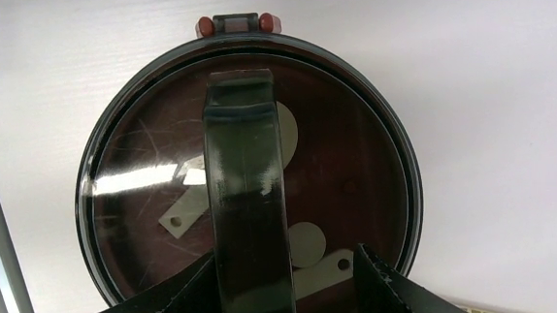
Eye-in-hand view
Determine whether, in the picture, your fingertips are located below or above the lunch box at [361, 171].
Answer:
below
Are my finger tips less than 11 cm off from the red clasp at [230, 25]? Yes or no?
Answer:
yes
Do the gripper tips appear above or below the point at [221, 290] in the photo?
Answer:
above
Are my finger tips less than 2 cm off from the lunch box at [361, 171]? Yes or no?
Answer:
no
